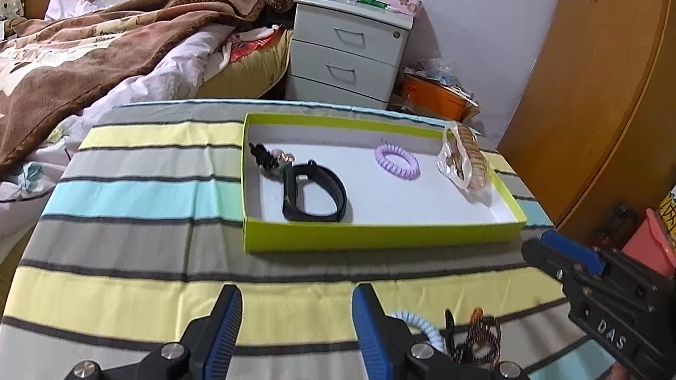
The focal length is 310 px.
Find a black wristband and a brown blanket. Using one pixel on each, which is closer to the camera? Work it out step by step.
Black wristband: at (318, 174), depth ~ 27.5 cm
Brown blanket: at (65, 75), depth ~ 48.1 cm
Depths: 27.5 < 48.1
Closer to the camera: black wristband
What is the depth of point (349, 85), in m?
1.01
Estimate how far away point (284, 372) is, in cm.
16.5
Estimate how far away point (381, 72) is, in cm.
94.1
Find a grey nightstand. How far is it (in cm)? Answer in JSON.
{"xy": [348, 46], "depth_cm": 91.9}
